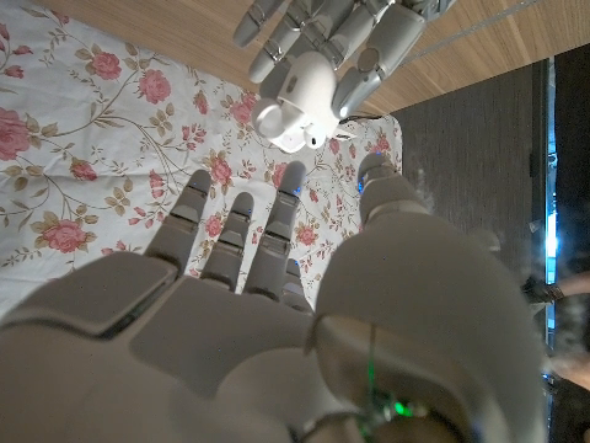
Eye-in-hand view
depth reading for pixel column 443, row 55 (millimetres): 589
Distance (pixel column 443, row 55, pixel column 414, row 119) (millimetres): 938
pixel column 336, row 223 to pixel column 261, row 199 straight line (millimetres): 305
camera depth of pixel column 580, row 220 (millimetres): 1365
